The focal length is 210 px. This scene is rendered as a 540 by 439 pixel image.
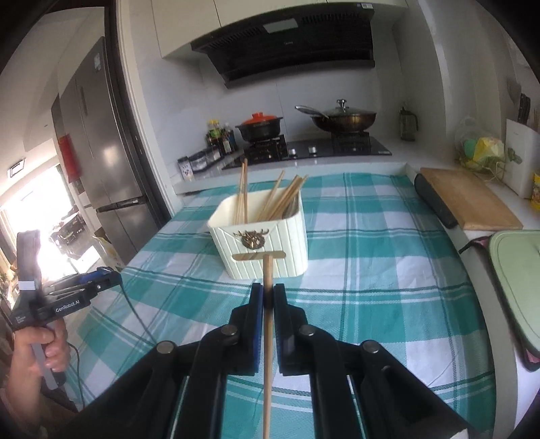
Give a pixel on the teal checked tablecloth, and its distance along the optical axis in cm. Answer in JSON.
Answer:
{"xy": [388, 277], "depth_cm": 31.0}

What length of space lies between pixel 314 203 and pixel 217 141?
0.89m

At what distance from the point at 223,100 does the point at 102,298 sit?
4.218 feet

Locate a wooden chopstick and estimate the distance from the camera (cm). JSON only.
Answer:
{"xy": [267, 324], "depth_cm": 11.2}

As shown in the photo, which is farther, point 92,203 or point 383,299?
point 92,203

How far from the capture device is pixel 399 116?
2.901 feet

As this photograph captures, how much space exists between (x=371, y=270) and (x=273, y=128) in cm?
83.7

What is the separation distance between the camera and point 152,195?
3.024 ft

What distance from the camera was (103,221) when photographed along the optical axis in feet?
4.22

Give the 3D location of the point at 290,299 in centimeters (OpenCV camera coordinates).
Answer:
(3.9, 10.9, 33.2)

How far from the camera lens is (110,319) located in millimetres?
351

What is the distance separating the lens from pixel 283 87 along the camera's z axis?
101.1cm

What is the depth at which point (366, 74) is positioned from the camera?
2.676 feet

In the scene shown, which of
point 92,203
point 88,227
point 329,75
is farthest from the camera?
point 88,227

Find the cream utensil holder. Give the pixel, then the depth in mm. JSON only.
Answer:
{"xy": [267, 240], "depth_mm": 329}

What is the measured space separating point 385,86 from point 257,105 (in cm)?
79.7

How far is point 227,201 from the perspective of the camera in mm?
426

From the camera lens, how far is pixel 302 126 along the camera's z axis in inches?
44.47

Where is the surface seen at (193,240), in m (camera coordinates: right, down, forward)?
(-0.204, 0.018, 0.557)

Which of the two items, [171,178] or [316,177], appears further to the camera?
[171,178]
